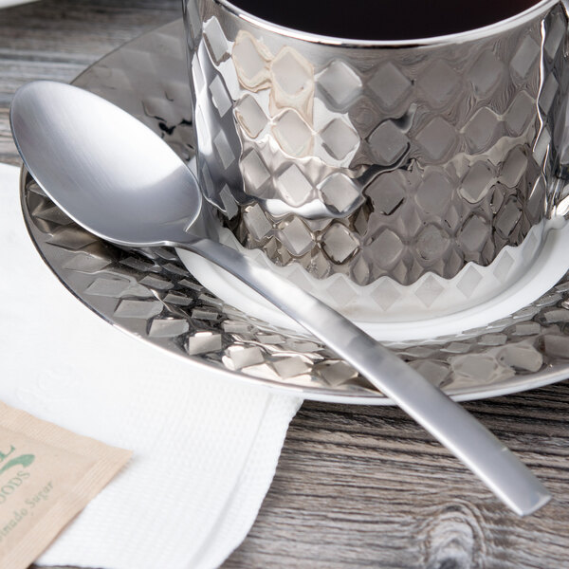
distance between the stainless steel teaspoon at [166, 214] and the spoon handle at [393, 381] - 0.082 metres
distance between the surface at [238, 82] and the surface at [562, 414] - 0.096 metres
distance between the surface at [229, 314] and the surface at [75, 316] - 0.040 metres
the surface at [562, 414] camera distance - 0.278 metres
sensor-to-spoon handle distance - 0.248 metres
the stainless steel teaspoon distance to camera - 0.306 metres
